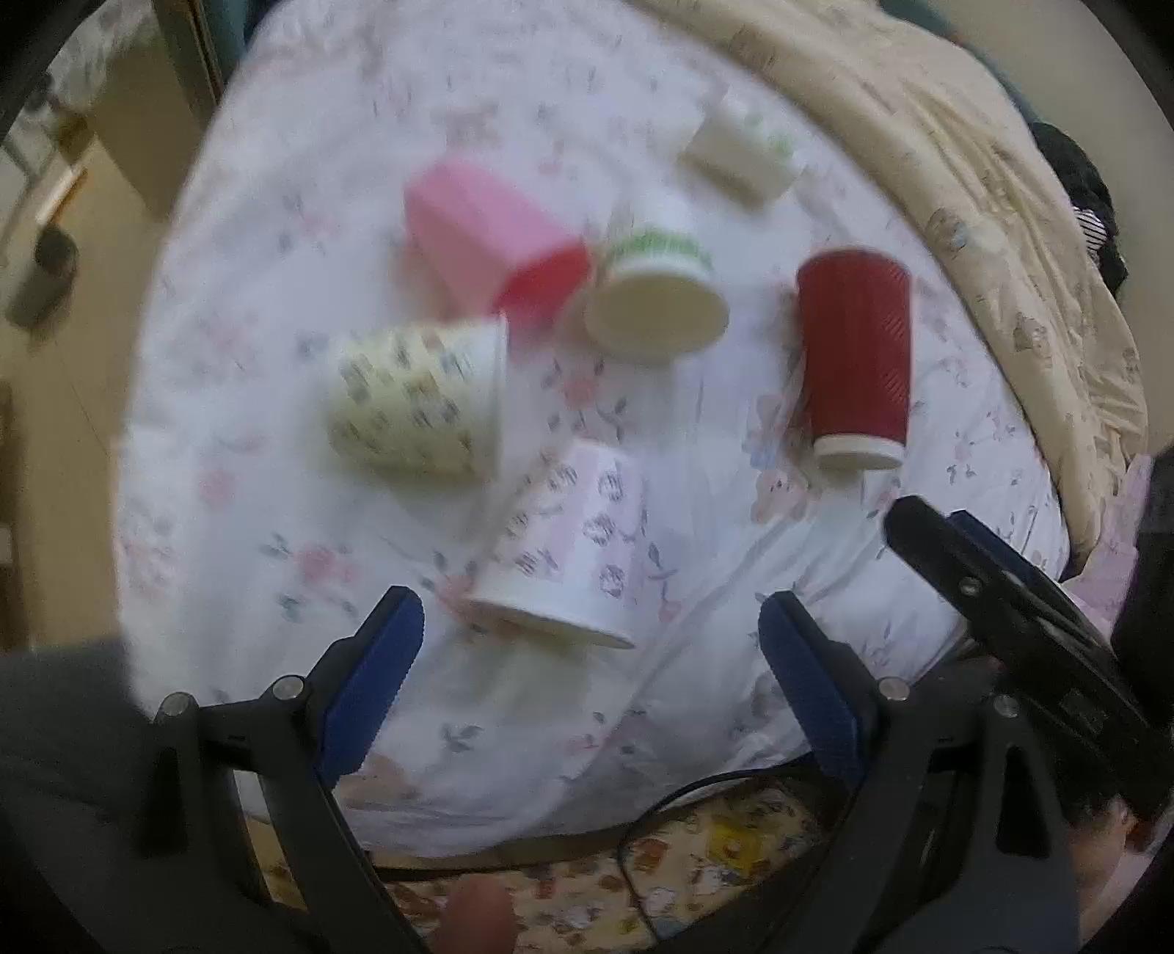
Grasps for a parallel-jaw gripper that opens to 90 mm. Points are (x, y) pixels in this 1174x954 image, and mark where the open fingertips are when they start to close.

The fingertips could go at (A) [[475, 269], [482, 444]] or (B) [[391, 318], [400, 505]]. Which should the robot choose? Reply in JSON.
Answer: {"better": "B", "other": "finger_hits_object"}

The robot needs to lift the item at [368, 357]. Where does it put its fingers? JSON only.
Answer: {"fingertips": [[321, 407], [524, 404]]}

